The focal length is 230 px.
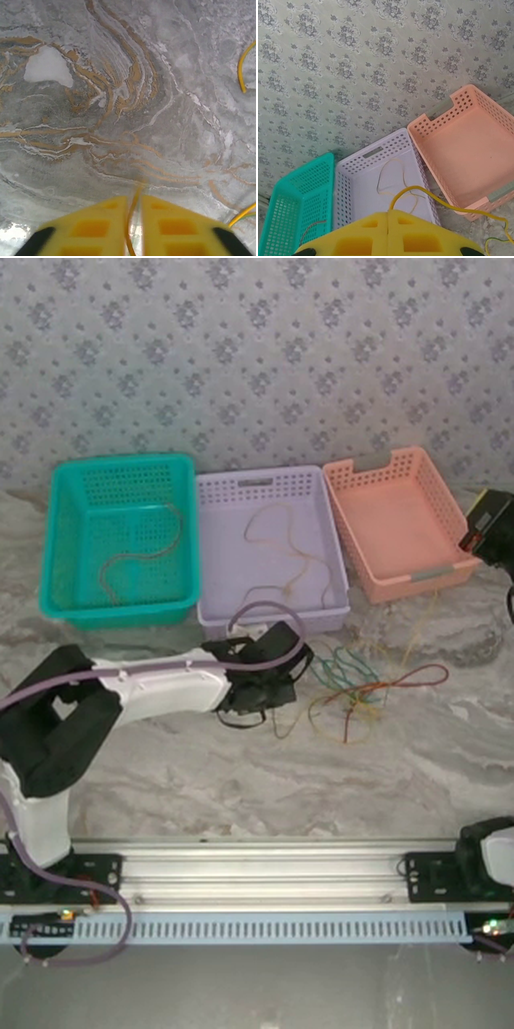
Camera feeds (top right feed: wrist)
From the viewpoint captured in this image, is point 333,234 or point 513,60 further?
point 513,60

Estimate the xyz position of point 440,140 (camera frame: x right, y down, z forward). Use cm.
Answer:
(15.5, 3.4, 66.1)

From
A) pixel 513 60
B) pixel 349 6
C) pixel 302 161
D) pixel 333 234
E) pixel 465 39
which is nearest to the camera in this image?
pixel 333 234

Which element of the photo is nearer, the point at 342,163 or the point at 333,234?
the point at 333,234

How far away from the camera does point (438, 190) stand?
0.58m

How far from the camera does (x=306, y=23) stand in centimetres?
49.8

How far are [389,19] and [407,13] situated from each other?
0.04 metres

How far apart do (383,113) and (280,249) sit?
50.2cm

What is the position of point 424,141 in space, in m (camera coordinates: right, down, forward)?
(0.110, 0.038, 0.676)

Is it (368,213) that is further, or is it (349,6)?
(368,213)

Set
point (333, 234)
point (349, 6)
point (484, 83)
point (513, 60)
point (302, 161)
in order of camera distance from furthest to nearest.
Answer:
1. point (302, 161)
2. point (484, 83)
3. point (513, 60)
4. point (349, 6)
5. point (333, 234)

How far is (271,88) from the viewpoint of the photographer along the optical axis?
0.61m

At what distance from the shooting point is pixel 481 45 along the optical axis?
55.2cm

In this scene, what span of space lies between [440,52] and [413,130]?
0.714 ft

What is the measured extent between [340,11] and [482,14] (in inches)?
11.83

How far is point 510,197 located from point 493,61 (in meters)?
0.33

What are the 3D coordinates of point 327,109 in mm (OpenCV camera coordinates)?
(-167, -52, 664)

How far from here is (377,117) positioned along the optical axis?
694 mm

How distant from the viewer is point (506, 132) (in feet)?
1.85

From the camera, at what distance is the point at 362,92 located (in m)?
0.63

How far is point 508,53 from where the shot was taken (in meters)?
0.57

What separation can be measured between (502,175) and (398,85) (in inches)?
13.04

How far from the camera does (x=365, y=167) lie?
0.73m
